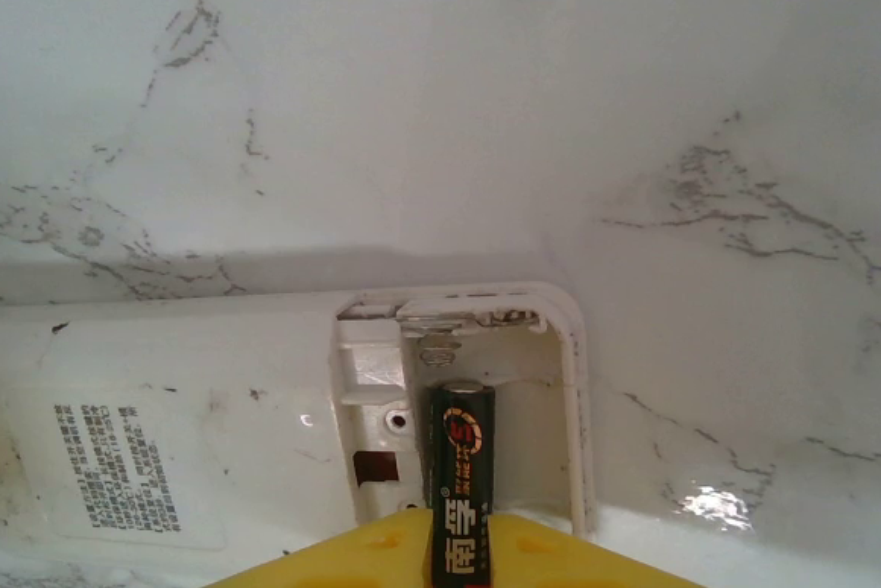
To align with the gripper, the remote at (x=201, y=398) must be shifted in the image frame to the right.
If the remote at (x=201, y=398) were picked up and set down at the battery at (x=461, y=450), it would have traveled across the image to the right.
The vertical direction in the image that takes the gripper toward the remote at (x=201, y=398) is up.
